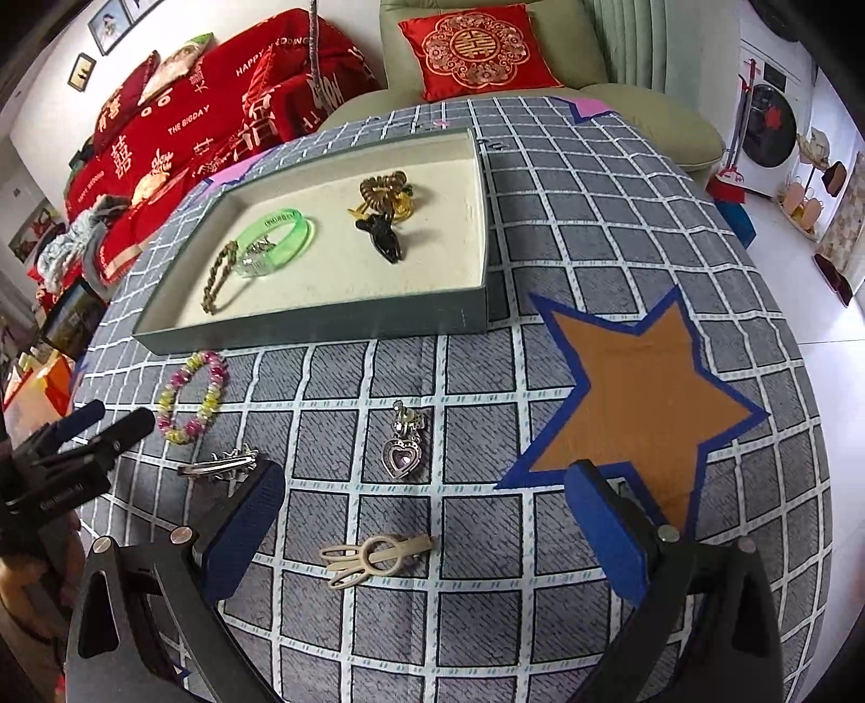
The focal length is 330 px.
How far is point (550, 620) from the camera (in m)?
0.101
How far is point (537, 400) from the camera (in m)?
0.151
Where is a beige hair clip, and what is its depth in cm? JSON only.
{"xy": [352, 562], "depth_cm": 12.8}
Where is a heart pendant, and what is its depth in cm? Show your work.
Pixel: (400, 455)
Edges: (401, 439), (401, 478)
Size in pixels = 478 - 439 = 39 px
Physical size ~ 1.8 cm
Distance = focal length * physical size / size in pixels = 330 * 1.8 / 39 = 15.2 cm
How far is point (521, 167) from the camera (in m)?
0.250
